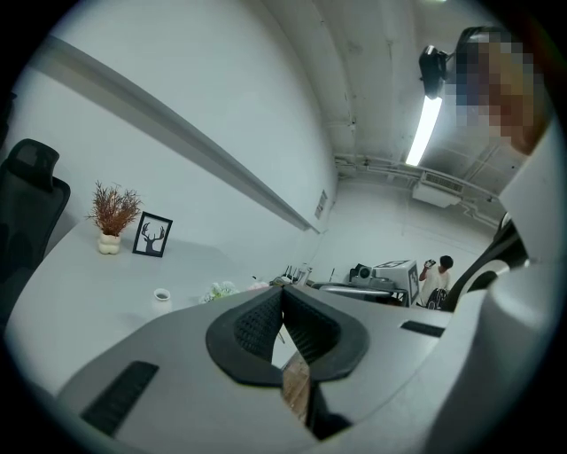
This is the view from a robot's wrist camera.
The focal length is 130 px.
- the point at (294, 295) observed depth: 0.1 m
- the point at (351, 198) observed depth: 3.0 m
- the point at (357, 230) observed depth: 2.7 m
